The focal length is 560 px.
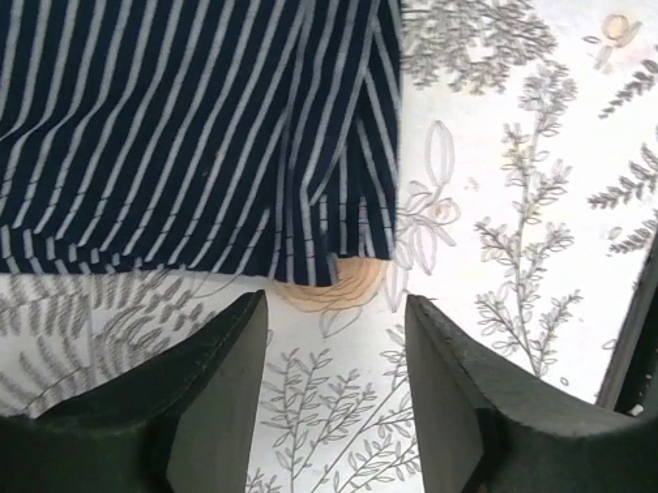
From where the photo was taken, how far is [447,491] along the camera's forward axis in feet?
0.283

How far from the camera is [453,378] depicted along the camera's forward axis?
88mm

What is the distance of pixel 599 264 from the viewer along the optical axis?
0.195 m

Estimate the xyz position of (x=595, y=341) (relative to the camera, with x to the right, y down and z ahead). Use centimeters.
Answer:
(9.8, 3.5, 20.3)

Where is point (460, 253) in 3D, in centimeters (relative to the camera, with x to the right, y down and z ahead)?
(4.4, 0.2, 18.8)

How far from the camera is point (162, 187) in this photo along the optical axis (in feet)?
0.560

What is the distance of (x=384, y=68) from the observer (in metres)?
0.167

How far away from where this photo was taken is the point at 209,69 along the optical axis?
6.40 inches

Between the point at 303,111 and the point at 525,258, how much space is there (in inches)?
3.55

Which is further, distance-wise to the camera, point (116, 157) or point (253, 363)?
point (116, 157)

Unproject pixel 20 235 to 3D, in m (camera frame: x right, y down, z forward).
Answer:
(-0.093, -0.003, 0.170)

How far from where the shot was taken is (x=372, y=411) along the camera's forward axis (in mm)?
201

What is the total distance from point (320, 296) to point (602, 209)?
10.1 centimetres

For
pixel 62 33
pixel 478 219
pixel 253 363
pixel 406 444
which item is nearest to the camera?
pixel 253 363

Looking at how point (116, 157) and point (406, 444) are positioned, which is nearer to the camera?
point (116, 157)

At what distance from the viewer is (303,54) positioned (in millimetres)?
164

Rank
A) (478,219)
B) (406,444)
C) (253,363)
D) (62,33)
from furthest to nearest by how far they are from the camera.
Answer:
(406,444) > (478,219) > (62,33) > (253,363)

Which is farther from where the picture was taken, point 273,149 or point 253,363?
point 273,149

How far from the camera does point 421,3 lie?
164 millimetres

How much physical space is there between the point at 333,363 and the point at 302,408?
0.067 feet

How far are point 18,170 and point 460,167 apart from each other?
0.134 meters

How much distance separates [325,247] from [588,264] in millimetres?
93
